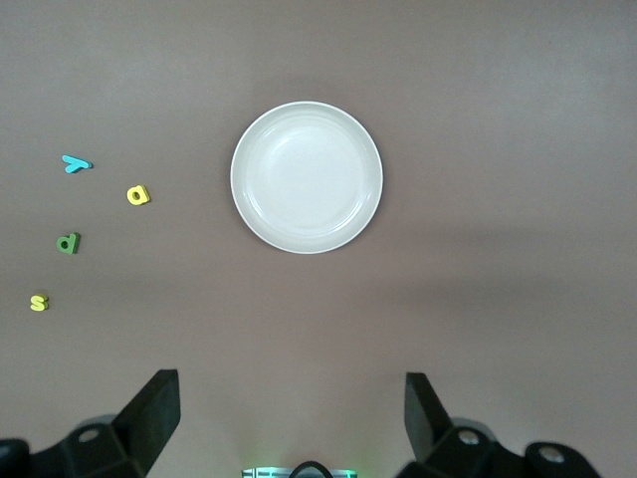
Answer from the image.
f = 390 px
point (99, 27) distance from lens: 18.7 inches
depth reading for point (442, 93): 19.5 inches
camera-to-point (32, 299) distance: 22.0 inches
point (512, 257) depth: 21.7 inches
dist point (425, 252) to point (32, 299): 22.7 inches
